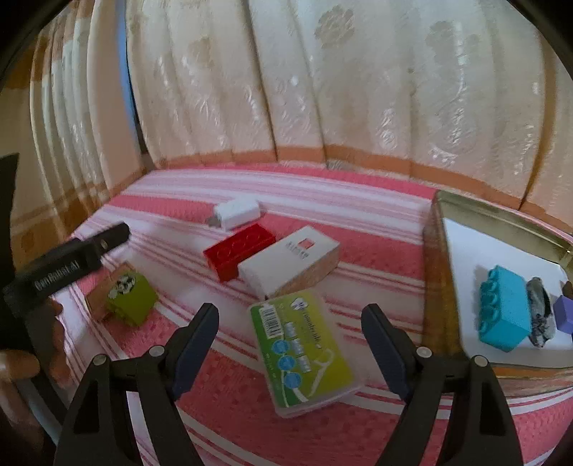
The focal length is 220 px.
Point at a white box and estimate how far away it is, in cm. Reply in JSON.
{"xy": [288, 264], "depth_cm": 16.9}
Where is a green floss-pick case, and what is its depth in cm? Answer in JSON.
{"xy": [303, 353], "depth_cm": 11.3}
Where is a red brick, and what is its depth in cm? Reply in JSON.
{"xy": [240, 251], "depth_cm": 19.3}
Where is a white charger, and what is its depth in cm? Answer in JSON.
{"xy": [238, 212], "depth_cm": 24.3}
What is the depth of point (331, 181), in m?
0.33
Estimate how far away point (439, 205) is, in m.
0.17
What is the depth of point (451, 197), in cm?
19.4
